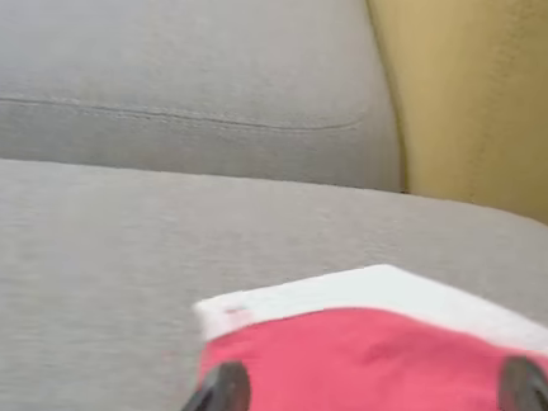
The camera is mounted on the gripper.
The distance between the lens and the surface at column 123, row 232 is 29.7 cm.
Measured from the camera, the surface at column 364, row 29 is 63.8 cm away.
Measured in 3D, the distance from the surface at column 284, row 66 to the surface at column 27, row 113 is 19.3 cm.
